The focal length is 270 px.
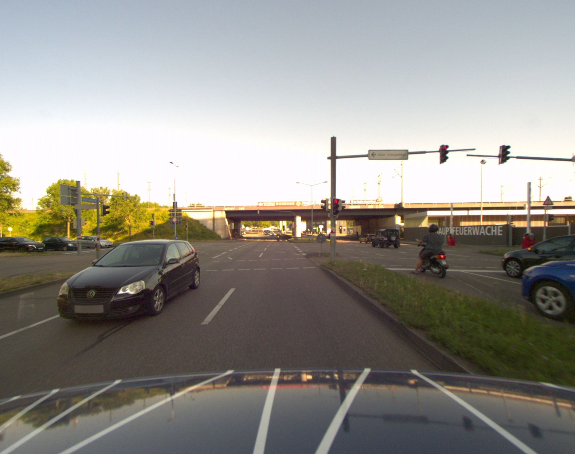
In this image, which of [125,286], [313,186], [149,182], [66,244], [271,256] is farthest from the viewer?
[149,182]

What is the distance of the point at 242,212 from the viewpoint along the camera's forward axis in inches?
2278

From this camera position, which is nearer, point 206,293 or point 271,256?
point 206,293

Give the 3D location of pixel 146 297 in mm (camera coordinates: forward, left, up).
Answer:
(4717, 2591, -1293)

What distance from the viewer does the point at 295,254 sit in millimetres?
19222

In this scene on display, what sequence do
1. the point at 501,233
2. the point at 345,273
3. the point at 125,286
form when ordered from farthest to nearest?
the point at 501,233
the point at 345,273
the point at 125,286

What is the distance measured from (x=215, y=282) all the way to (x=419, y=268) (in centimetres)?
694

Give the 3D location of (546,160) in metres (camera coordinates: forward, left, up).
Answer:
(13.90, -12.91, 3.32)

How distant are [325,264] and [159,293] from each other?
878cm

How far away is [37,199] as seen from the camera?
40.1m

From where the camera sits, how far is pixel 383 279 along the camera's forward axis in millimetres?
7449

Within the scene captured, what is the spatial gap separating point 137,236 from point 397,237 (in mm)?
43610

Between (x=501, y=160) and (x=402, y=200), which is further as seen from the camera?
(x=402, y=200)

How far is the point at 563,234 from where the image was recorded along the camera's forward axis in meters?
23.7

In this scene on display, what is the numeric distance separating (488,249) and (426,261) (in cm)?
2232

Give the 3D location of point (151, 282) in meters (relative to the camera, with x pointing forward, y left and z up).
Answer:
(4.91, 2.59, -1.05)

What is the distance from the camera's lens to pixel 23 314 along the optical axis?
221 inches

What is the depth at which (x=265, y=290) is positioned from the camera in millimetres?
7707

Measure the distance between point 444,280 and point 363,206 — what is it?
4668 cm

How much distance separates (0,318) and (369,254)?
60.5 ft

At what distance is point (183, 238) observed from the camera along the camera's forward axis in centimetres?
4656

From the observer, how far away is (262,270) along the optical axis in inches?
461

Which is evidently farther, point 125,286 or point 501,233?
point 501,233
